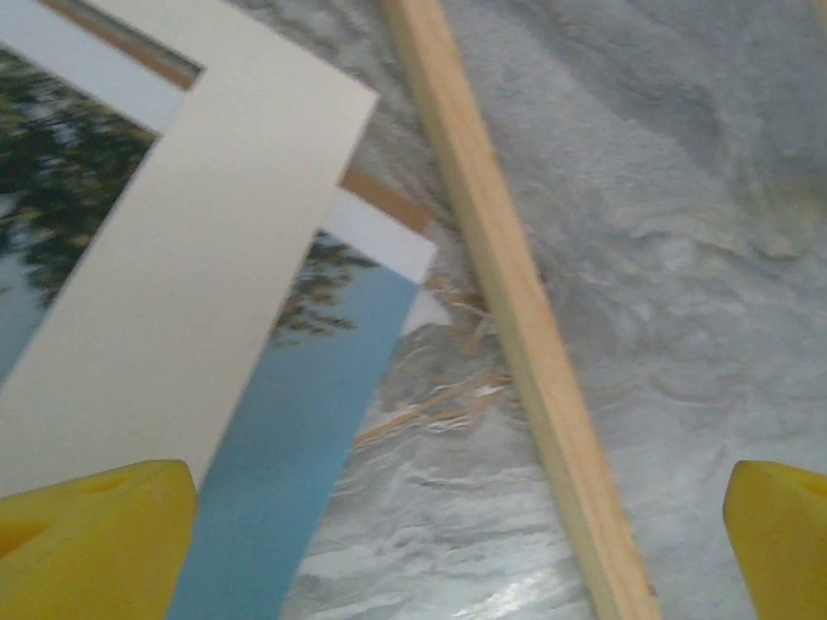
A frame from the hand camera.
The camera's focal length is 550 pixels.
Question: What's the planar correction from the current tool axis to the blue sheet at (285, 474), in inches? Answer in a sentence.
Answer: You'd move 1.9in left and 1.6in down.

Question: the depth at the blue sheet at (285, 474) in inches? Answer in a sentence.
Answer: It's 5.9in away.

